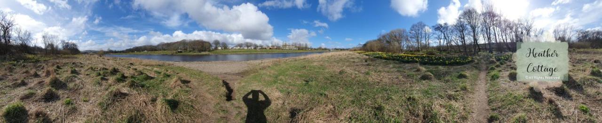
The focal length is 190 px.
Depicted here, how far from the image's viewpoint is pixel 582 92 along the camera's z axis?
224 inches

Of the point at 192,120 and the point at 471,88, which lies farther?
the point at 471,88

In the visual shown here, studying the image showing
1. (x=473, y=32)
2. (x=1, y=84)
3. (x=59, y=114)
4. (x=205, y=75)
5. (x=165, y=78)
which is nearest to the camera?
(x=59, y=114)

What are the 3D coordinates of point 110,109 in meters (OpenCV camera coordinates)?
(-5.02, 1.27, 5.14)

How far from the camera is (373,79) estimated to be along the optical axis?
987 centimetres

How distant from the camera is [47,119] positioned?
4.41m

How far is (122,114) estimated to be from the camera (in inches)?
196

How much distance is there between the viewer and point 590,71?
7289 millimetres

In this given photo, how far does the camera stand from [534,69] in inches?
235

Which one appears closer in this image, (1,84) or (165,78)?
(1,84)

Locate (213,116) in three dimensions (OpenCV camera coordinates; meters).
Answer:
(-2.65, 1.66, 5.89)

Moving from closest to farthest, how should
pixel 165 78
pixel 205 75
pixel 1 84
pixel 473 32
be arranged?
1. pixel 1 84
2. pixel 165 78
3. pixel 205 75
4. pixel 473 32

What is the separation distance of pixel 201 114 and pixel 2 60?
18019 mm

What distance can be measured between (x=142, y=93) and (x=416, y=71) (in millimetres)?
13217

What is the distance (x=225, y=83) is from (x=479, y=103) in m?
10.5

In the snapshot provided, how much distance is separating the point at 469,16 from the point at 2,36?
202 ft

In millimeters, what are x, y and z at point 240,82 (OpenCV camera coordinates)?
(-3239, 1138, 10352)

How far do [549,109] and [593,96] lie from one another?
1945mm

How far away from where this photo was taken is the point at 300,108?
6238 mm

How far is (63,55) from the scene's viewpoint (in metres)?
32.5

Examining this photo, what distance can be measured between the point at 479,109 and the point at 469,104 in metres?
0.33

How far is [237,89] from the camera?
8.91 meters

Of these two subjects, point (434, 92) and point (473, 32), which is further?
point (473, 32)
